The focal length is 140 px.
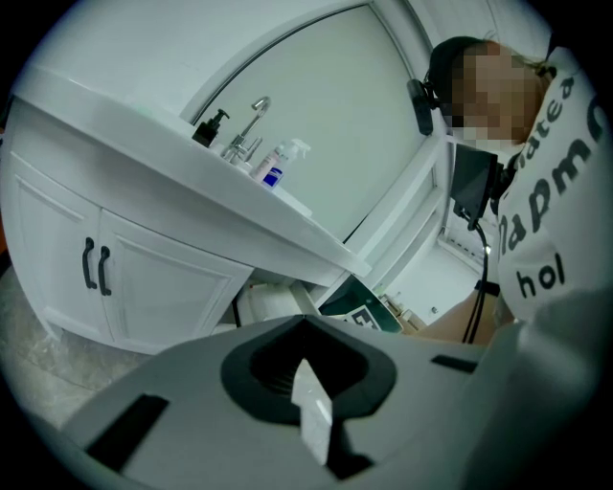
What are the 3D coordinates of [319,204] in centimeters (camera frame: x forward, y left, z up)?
(110.4, -10.4, 31.3)

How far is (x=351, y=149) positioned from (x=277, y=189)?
71.2 centimetres

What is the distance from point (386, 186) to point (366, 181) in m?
0.346

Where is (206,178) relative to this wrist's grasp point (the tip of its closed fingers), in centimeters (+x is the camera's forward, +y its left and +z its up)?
(2.3, 11.7, 12.6)

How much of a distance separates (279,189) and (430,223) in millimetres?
3207

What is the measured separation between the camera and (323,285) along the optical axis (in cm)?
45.4

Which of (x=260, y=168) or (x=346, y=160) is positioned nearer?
(x=260, y=168)

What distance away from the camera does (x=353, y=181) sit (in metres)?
1.126

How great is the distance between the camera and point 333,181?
3.409 ft

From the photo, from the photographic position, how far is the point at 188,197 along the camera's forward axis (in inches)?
6.18

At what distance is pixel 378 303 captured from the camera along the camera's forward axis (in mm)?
762

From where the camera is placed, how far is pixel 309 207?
3.537ft

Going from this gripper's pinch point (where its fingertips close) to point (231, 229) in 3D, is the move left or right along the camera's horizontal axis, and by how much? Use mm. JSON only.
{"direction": "left", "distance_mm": 126}

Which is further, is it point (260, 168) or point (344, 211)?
point (344, 211)

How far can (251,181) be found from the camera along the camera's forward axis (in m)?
0.159

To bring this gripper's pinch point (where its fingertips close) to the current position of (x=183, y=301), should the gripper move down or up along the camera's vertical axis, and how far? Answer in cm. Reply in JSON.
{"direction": "down", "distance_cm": 7.1}

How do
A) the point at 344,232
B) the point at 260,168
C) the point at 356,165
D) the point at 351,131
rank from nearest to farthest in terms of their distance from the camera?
1. the point at 260,168
2. the point at 351,131
3. the point at 356,165
4. the point at 344,232

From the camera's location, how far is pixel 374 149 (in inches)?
40.52

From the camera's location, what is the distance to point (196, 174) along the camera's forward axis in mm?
125

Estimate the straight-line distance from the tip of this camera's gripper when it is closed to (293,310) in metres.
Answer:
0.387

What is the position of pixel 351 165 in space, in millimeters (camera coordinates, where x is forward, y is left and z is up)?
(1021, -350, 620)

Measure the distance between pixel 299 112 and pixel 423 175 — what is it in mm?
1503

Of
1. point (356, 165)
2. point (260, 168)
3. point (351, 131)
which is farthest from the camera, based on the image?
point (356, 165)

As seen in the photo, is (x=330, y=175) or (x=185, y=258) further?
(x=330, y=175)

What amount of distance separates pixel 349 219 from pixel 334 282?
1.014 m

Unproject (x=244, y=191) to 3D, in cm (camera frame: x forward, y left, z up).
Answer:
(16.1, 7.4, 6.3)

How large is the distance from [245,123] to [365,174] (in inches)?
39.31
